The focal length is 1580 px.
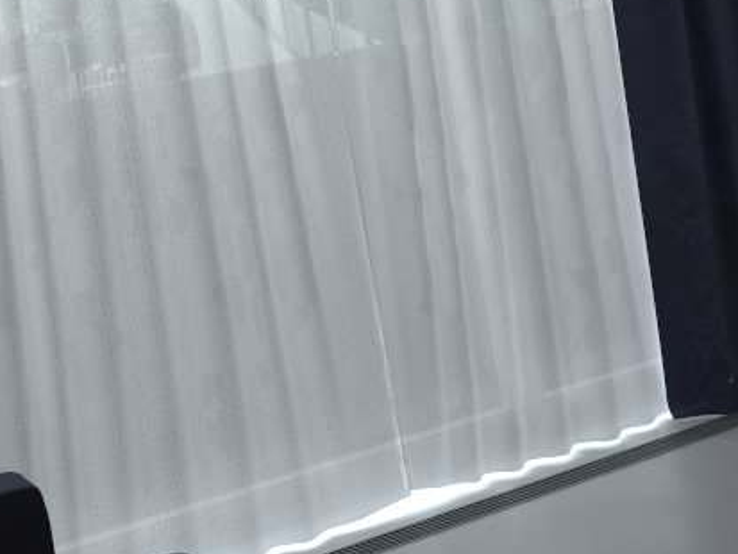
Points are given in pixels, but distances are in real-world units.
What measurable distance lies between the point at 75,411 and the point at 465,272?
114 cm

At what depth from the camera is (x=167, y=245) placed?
392 cm

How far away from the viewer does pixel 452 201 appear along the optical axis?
430 centimetres

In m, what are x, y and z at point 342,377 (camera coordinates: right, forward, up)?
(-0.07, 4.14, -0.25)

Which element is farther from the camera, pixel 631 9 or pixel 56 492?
pixel 631 9

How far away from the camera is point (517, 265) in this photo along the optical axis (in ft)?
14.5

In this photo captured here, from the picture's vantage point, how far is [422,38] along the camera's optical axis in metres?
4.18

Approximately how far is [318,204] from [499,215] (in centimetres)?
53

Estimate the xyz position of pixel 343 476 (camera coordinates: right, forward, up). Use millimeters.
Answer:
(-66, 4154, -496)

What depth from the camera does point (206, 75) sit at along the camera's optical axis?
393 centimetres

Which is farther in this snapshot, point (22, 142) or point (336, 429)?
point (336, 429)

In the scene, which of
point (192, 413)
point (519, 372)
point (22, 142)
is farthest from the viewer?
point (519, 372)

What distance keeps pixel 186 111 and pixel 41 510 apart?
110cm

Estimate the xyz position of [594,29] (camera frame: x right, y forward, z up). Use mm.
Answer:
(648, 4504, 705)

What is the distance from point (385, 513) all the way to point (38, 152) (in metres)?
1.34

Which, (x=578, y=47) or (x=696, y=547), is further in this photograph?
(x=578, y=47)

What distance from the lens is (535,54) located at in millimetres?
4378

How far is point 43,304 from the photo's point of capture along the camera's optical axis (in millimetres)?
3735

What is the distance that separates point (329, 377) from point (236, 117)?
0.70 metres

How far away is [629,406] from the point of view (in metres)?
4.62

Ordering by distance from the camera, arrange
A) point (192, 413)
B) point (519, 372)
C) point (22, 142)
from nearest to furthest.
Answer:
point (22, 142)
point (192, 413)
point (519, 372)

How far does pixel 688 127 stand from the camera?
4591 millimetres

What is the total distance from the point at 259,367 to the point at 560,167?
1034 millimetres
